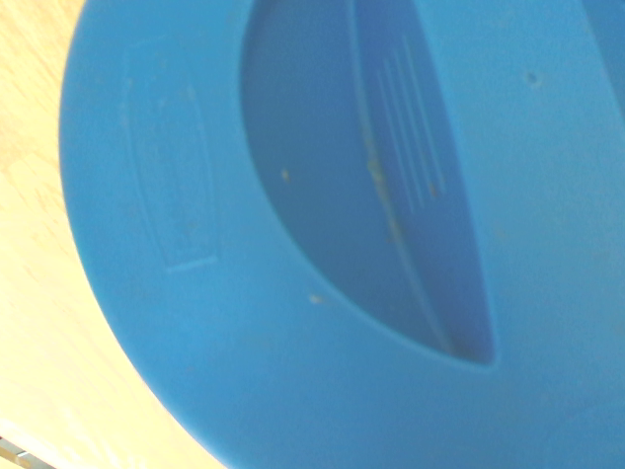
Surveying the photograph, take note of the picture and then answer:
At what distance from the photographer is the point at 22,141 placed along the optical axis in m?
0.299

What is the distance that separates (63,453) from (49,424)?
0.042 meters

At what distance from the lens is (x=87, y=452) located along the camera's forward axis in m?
0.477

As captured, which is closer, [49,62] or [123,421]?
[49,62]

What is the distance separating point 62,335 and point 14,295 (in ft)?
0.151

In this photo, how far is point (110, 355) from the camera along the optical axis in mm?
415

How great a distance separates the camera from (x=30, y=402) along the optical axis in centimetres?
41.8

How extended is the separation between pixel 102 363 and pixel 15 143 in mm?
180

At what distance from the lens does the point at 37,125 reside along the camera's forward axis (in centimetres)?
29.7

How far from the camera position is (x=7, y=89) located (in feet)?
0.923

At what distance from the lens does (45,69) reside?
0.282m

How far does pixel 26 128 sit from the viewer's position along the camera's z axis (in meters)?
0.296

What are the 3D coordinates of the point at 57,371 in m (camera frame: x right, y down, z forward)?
(-0.171, 0.092, 0.408)

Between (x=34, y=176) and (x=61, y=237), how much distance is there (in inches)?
1.71

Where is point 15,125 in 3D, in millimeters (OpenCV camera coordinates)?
(-144, -53, 293)

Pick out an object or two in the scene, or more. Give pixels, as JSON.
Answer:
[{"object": "blue lid", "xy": [292, 245]}]
